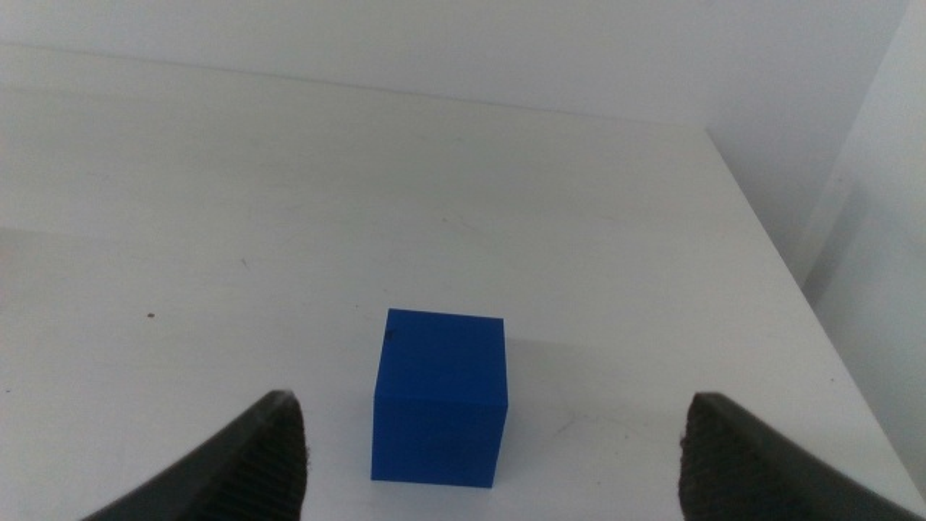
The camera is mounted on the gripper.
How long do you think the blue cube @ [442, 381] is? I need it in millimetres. 68mm
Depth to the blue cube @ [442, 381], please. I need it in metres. 0.245m
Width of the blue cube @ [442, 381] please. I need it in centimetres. 4.8cm
